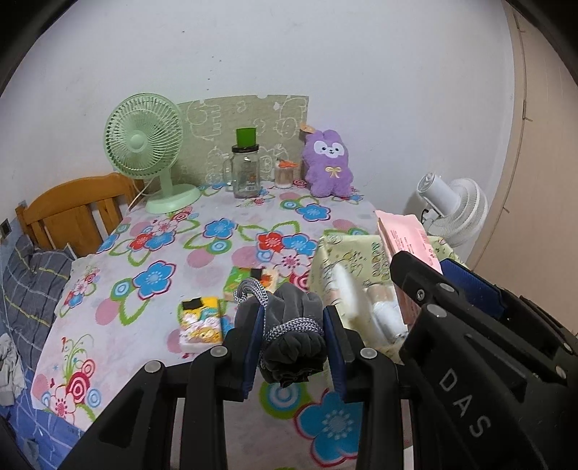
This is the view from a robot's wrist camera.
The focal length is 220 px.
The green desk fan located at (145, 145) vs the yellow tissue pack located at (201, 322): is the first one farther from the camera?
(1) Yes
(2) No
1
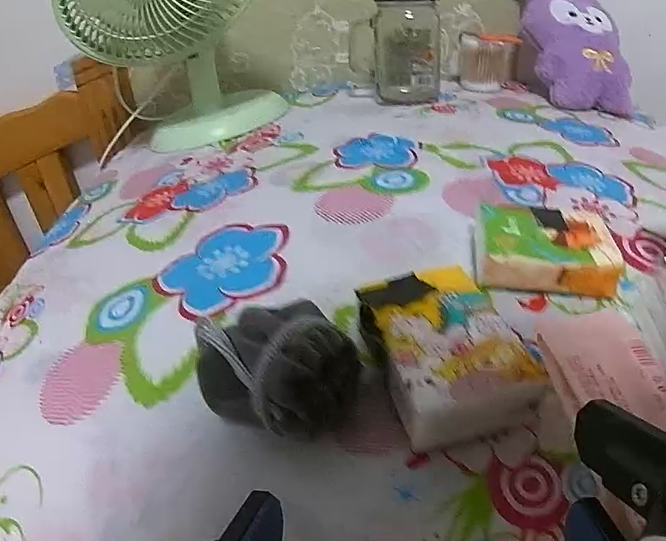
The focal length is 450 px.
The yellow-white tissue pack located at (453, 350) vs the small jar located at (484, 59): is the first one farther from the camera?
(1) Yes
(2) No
2
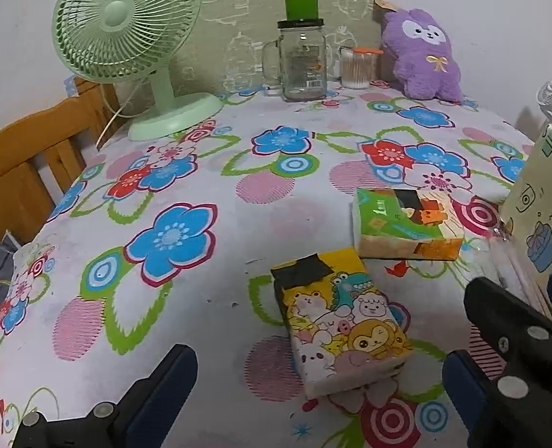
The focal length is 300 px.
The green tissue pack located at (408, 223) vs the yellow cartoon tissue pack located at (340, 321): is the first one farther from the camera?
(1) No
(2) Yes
2
